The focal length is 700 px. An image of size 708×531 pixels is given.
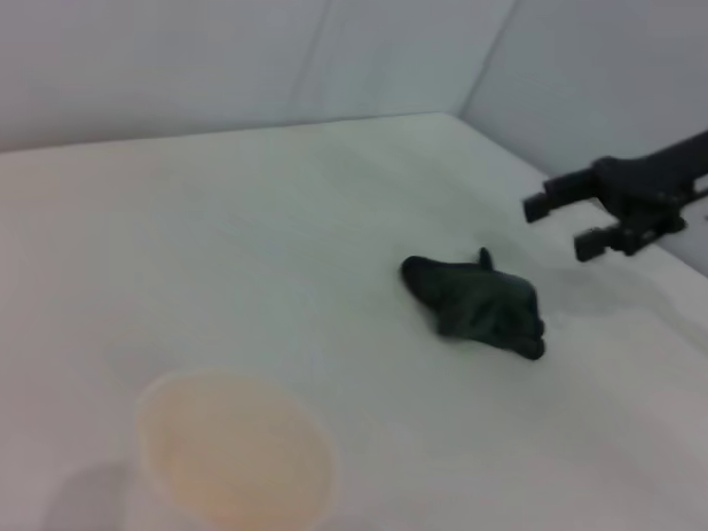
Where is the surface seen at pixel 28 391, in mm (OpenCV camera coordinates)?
(-148, 57, 318)

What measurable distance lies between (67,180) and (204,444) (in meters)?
0.227

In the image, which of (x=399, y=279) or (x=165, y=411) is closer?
(x=165, y=411)

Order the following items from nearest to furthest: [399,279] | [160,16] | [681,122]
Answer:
1. [160,16]
2. [399,279]
3. [681,122]

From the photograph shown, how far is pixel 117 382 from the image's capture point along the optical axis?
34.4cm

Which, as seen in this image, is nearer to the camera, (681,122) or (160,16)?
(160,16)

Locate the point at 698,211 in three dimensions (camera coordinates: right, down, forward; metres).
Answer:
(0.421, -0.066, 0.868)

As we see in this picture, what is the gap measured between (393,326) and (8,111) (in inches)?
11.42

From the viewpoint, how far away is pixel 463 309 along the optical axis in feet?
1.663

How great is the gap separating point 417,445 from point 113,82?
1.079ft

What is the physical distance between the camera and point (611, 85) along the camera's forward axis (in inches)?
34.39

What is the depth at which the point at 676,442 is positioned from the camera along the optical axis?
0.522m

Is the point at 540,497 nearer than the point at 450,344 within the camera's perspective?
Yes

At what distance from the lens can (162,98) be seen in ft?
1.793

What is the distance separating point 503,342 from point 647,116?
493mm

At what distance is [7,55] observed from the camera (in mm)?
427

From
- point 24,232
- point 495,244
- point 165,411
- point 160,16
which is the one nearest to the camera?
point 165,411

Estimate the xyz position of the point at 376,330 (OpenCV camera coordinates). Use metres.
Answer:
(0.015, 0.045, 0.474)

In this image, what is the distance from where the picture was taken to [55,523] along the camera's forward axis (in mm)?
274

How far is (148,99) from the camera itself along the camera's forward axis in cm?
53.7

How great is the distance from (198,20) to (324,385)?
11.58 inches

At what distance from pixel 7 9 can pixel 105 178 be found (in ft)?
0.395

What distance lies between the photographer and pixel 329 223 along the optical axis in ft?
1.867
